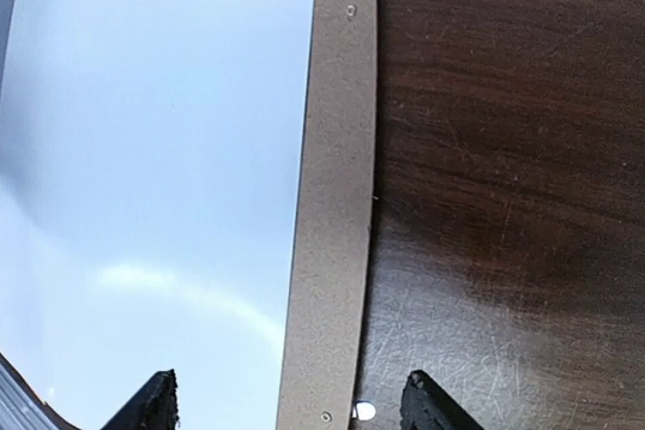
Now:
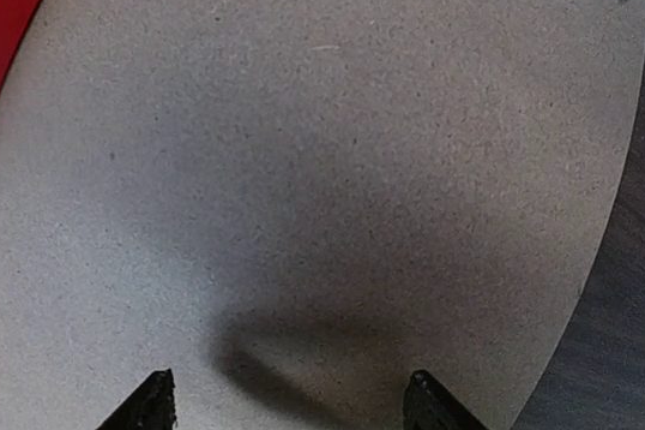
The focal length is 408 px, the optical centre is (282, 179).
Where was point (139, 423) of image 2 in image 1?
on the gripper
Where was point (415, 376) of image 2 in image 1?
on the gripper
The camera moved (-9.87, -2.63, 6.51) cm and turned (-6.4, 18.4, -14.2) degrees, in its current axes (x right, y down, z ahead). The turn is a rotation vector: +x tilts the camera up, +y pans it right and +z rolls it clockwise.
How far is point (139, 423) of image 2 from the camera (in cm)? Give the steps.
In image 1: it moves with the camera, so can't triangulate
Estimated depth ≈ 6.9 cm
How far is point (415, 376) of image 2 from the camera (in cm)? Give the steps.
In image 1: it moves with the camera, so can't triangulate
Estimated depth ≈ 8.7 cm
